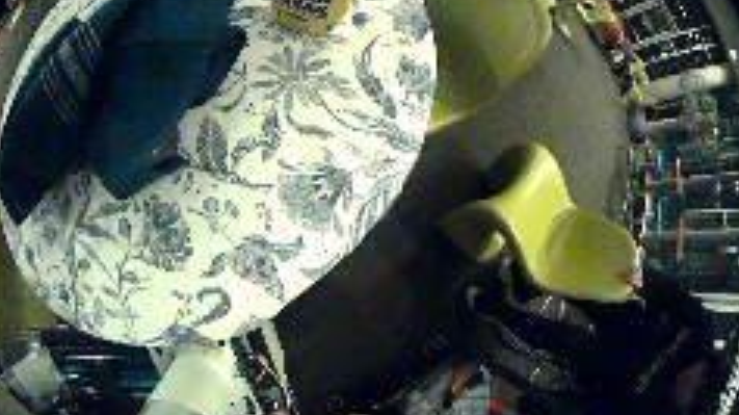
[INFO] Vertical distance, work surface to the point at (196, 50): 3.8 in
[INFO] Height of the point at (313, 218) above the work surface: 0.0 in
